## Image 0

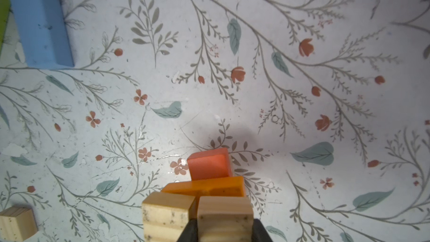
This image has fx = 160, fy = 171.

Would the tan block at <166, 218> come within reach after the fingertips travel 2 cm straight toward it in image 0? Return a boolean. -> false
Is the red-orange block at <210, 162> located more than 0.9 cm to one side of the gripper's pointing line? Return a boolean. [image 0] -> true
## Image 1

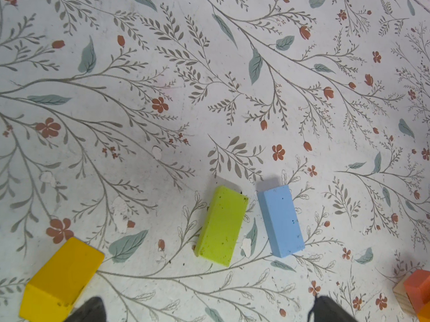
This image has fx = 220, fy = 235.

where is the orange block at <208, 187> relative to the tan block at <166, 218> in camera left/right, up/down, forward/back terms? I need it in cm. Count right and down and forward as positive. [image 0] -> +2.3, -1.3, +1.2
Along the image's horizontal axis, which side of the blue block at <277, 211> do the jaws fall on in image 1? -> left
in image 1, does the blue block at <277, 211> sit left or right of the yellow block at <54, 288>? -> right
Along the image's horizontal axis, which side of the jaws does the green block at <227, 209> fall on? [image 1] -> right
